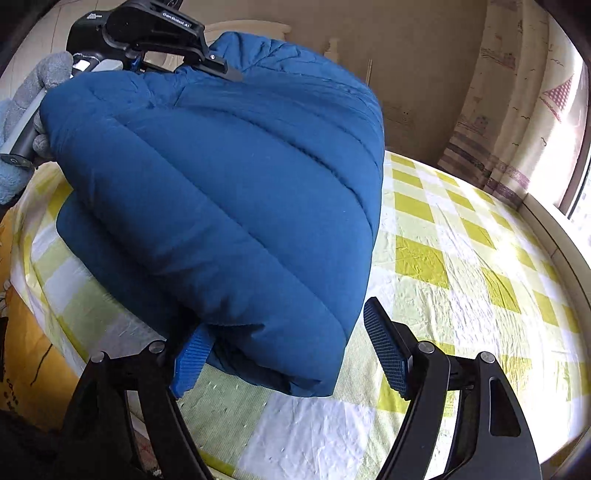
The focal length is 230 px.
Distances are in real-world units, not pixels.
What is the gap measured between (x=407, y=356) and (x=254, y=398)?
0.092 metres

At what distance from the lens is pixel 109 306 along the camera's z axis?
0.450ft

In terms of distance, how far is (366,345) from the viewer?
0.429 feet

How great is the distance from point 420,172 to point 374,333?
41.1cm

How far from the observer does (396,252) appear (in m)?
0.194

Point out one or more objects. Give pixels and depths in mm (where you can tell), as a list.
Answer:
- large blue padded jacket (240,184)
- checked bed sheet (461,258): 199 mm
- orange printed cloth (22,350)

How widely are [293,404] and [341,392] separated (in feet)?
0.094

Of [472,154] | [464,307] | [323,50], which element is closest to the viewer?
[464,307]

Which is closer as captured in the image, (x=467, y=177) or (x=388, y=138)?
(x=467, y=177)

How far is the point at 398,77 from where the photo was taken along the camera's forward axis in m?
0.850

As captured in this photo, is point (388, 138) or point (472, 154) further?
point (388, 138)

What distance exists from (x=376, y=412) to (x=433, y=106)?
130.3 cm

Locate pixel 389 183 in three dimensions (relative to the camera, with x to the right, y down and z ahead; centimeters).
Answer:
(13.9, -9.2, 31.6)

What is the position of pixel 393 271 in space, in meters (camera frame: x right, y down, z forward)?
(0.079, 0.022, 0.176)

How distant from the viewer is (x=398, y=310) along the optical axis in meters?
0.147

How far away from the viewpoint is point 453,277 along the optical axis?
6.93 inches

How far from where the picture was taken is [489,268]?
0.631 ft

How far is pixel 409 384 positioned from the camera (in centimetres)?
6.0
